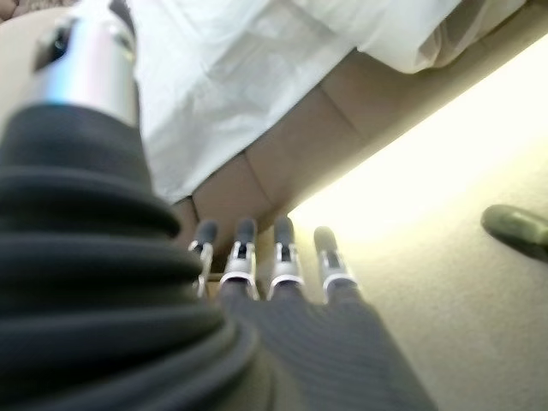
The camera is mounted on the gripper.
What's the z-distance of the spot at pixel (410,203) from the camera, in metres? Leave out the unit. 0.556
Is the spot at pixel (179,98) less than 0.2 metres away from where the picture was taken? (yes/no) No
